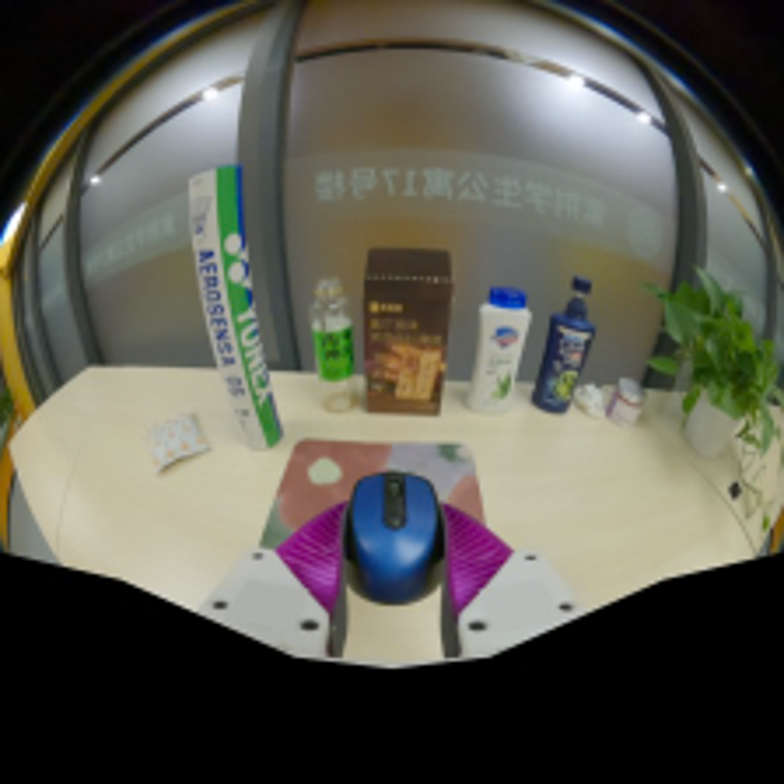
- Which is the more distant of the dark blue bottle and the blue computer mouse?
- the dark blue bottle
- narrower than 8.7 cm, the brown box?
- no
- At what distance from the camera does the brown box appear (centimetres)?
- 38.2 cm
